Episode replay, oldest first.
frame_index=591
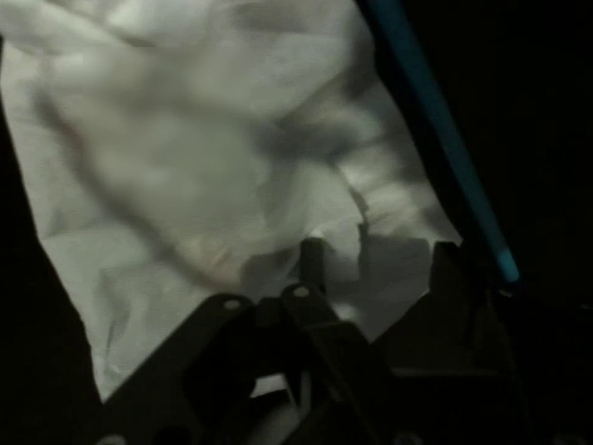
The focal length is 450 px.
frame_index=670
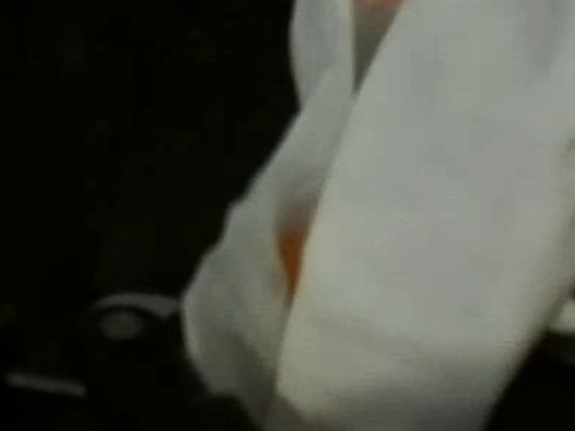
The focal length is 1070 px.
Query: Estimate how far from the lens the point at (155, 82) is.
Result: About 0.358 metres
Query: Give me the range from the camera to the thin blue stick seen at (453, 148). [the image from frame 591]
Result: About 0.149 metres
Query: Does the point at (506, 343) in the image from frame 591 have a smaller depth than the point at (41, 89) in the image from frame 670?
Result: Yes
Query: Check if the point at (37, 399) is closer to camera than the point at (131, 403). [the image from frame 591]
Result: No
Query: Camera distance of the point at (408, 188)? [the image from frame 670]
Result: About 0.143 metres
